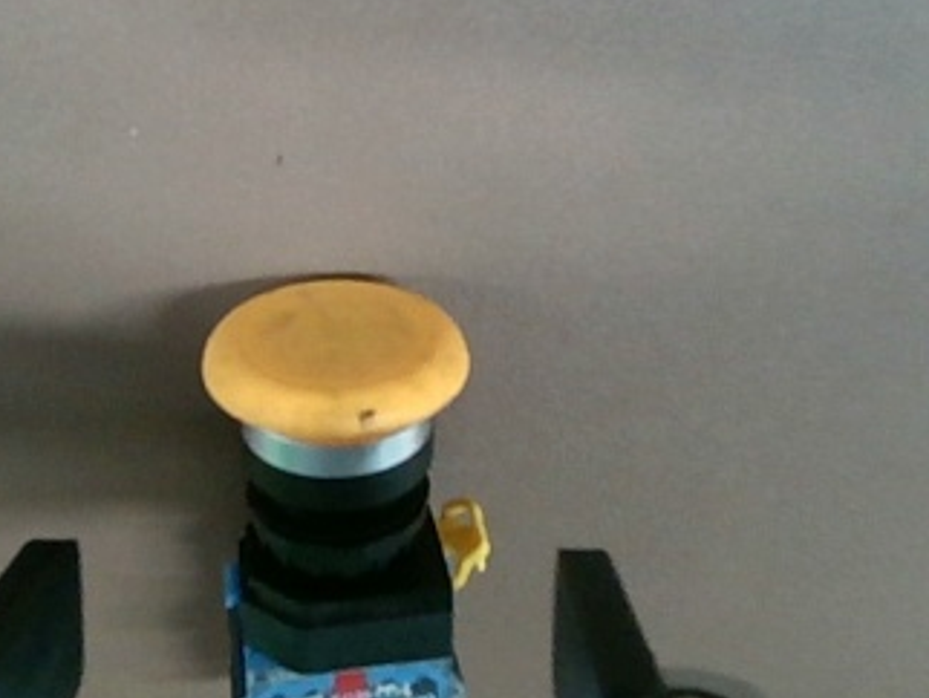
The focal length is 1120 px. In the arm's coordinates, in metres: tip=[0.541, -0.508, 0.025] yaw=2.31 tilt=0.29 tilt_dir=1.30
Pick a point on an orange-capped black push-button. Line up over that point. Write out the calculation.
Orange-capped black push-button: pixel (338, 506)
Going straight down, the gripper lands at: (315, 631)
Gap right in the picture ≈ 0.005 m
Gap up in the picture ≈ 0.021 m
Picture right, in the arm's axes = (cos(yaw), sin(yaw)) = (cos(2.31), sin(2.31)) = (-0.674, 0.739)
Picture up, in the arm's axes = (-sin(yaw), cos(yaw)) = (-0.739, -0.674)
Move = gap right × picture right + gap up × picture up = 0.005 × (-0.674, 0.739) + 0.021 × (-0.739, -0.674) = (-0.019, -0.010) m
Goal = tip + move = (0.541, -0.508) + (-0.019, -0.010) = (0.522, -0.518) m
Distance to move = √((-0.019)² + (-0.010)²) = 0.021 m
Already lined up (within 0.02 m)? 0.021 ≥ 0.02, so no
